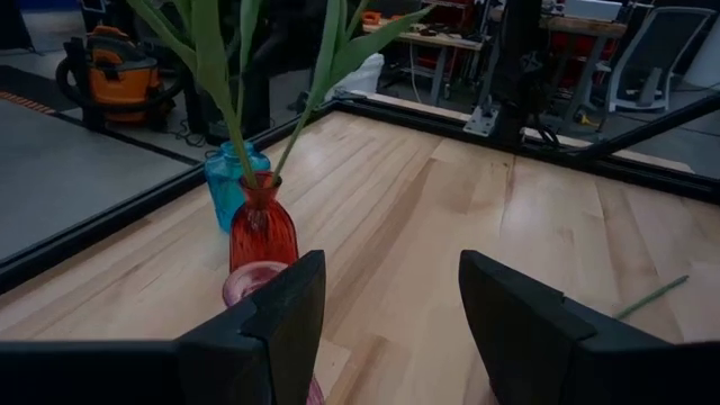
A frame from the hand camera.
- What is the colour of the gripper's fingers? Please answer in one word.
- Black
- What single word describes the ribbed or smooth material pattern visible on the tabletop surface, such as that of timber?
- Woodgrain
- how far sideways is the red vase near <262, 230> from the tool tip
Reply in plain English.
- Probably 9.8 centimeters to the left.
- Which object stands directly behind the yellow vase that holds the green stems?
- A blue vase, but the vase holding the stems is red, not yellow.
